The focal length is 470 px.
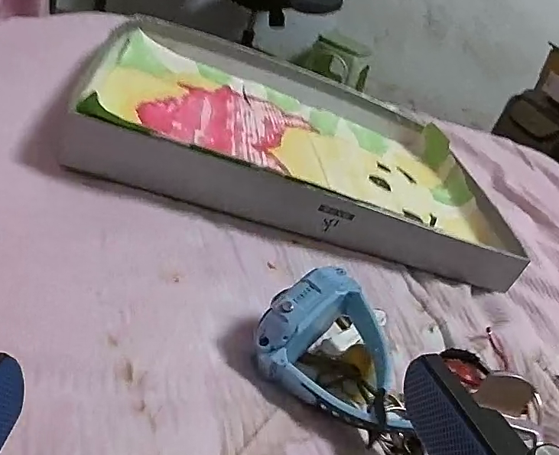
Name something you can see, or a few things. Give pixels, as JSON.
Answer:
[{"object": "watch", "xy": [322, 343]}]

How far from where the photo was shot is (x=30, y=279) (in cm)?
17.5

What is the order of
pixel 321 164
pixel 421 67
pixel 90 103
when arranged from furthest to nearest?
pixel 421 67 → pixel 321 164 → pixel 90 103

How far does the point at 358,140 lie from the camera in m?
0.464

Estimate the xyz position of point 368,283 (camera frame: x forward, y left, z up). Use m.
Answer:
(0.282, -0.055, -0.033)

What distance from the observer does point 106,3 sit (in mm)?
1835

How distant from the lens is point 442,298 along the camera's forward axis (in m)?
0.305

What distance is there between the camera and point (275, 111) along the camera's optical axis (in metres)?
0.430

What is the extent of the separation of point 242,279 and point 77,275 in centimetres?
8.3

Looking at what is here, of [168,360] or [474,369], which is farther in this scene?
[474,369]

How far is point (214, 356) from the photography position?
0.610 feet

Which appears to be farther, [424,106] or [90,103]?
[424,106]

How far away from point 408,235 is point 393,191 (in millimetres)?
114

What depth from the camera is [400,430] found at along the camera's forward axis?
176 millimetres

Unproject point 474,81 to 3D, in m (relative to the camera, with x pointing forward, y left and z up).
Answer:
(2.392, -1.111, 0.799)

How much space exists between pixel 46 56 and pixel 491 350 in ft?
1.375

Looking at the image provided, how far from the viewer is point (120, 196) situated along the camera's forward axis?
247 millimetres

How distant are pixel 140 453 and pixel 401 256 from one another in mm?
217
